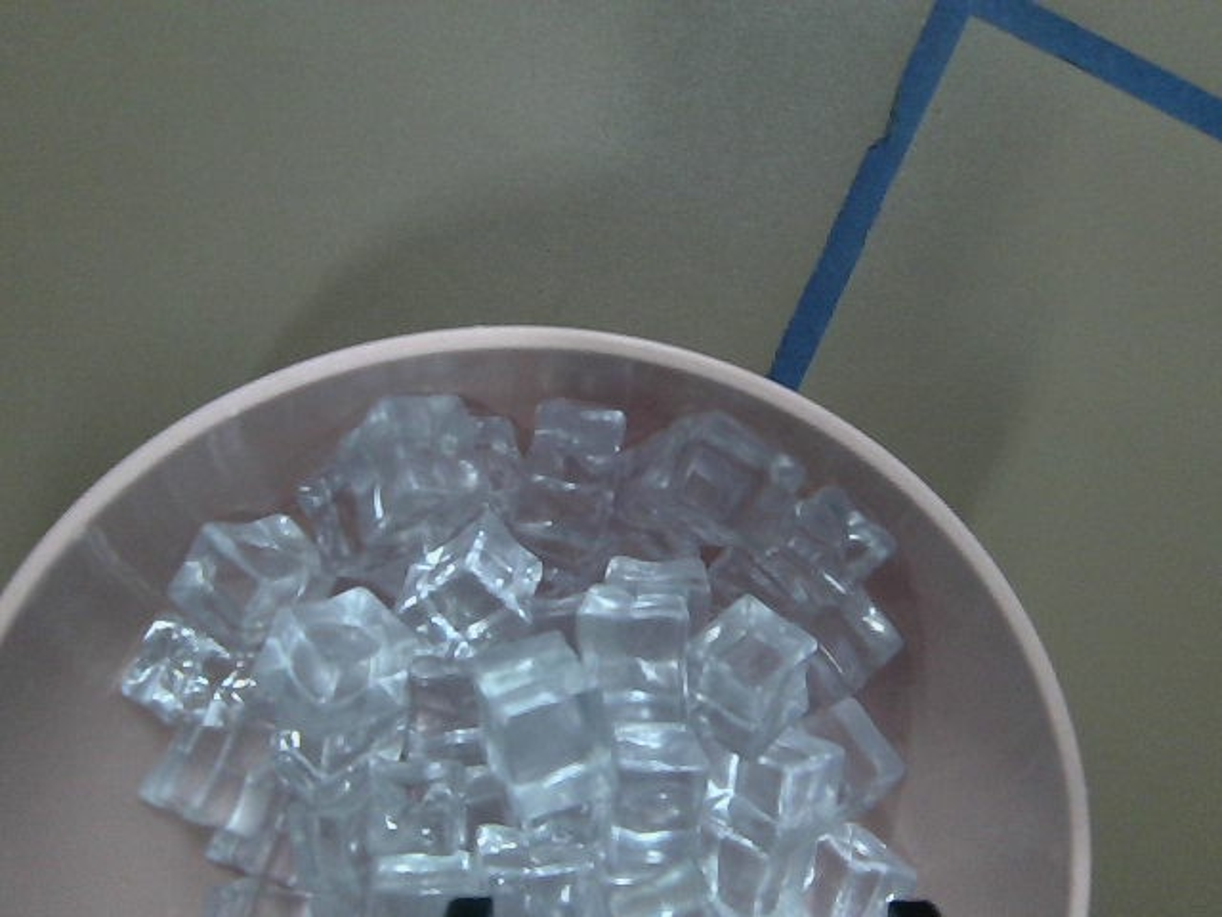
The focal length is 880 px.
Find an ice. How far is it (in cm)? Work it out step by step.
Position in the image: (243, 572)
Edge pixels: (204, 525), (274, 613)
Size in the image = √((274 - 204)² + (613 - 525)²) = 112 px
Physical size ≈ 2.3 cm
Depth = focal length · physical size / size in the image = 880 · 2.3 / 112 = 18.1 cm
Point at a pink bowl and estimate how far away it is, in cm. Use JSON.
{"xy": [986, 812], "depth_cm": 17.9}
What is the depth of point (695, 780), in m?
0.187
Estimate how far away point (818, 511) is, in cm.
17.8
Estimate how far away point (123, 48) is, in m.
0.225
